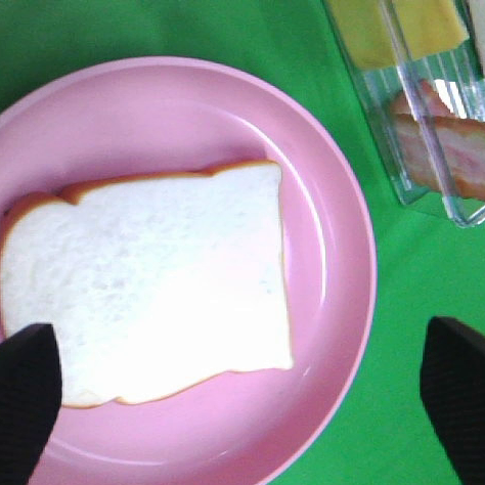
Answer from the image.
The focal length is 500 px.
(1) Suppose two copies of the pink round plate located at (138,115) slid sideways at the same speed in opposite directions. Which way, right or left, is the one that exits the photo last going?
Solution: right
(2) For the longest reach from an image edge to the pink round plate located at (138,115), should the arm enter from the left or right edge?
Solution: right
